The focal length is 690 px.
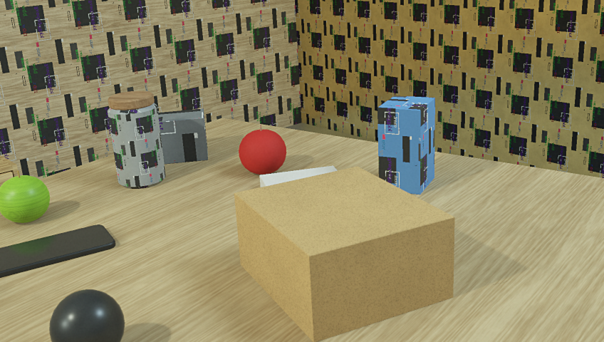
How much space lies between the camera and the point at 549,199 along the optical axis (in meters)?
0.951

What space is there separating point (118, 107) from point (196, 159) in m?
0.200

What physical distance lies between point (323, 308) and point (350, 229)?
3.19 inches

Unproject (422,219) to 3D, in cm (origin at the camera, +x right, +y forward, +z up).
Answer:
(11.9, 68.5, -4.8)

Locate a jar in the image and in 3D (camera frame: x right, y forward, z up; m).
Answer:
[136,139], at (-0.252, 1.053, 0.048)

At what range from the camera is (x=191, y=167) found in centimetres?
117.3

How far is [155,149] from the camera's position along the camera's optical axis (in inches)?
42.40

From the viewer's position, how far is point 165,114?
1.217 meters

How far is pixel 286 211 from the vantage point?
722mm

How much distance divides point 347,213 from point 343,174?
11.8 cm

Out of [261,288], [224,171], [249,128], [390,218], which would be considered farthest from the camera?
[249,128]

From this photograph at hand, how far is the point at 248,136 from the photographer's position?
1094 mm

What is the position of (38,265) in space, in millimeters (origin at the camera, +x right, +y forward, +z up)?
(-318, 835, -114)

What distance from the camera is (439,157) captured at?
45.20 inches

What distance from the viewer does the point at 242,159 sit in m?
1.095

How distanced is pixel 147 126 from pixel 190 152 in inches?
5.90

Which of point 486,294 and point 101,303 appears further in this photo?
point 486,294

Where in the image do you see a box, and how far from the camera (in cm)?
[345, 249], 63.8 cm

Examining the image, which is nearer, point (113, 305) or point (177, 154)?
point (113, 305)
